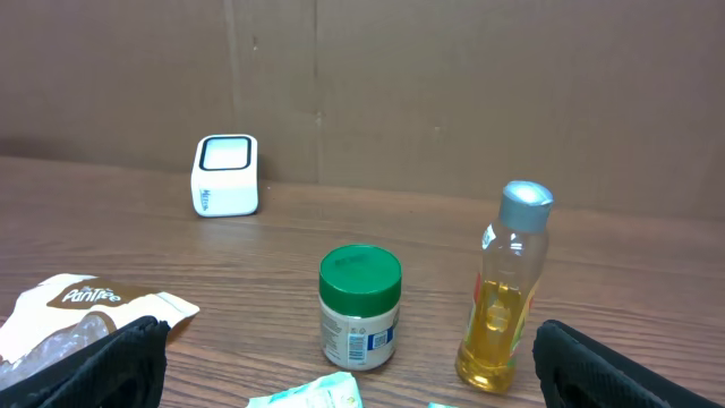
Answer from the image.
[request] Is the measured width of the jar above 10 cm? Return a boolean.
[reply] False
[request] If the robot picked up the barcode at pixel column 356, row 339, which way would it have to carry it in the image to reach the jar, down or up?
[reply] Up.
